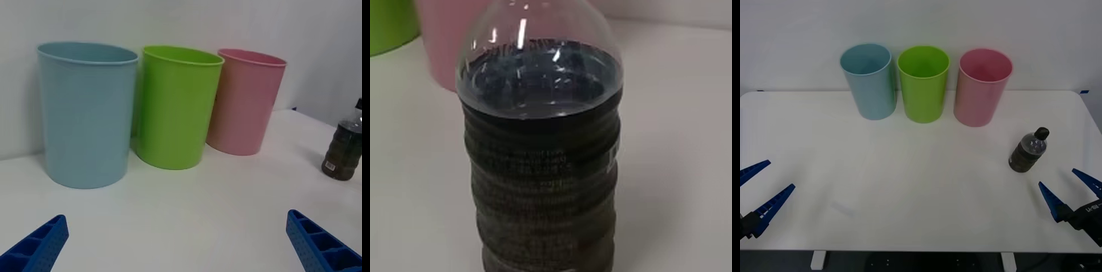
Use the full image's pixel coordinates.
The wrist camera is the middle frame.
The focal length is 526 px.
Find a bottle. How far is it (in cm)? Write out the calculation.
Location: (542, 131)
Opposite edges: (463, 112), (618, 112)
Span in the image = 618 - 463 = 155 px
Physical span ~ 6.2 cm
Distance = focal length * physical span / span in the image = 526 * 6.2 / 155 = 21.0 cm
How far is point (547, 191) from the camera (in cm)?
21.4
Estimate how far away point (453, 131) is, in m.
0.397
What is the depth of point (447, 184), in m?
0.345
